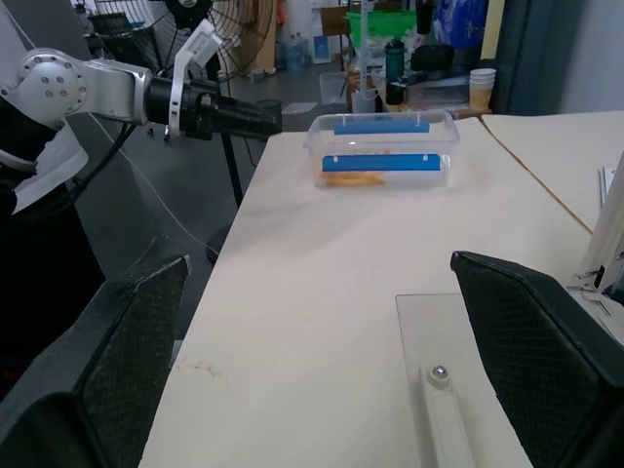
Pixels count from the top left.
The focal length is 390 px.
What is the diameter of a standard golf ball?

About 43 mm

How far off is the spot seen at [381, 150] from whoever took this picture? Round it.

47 cm

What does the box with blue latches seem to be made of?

It seems to be made of clear plastic.

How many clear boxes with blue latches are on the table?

One

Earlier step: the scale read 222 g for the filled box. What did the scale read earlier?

The scale read 222 g.

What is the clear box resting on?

A white tabletop

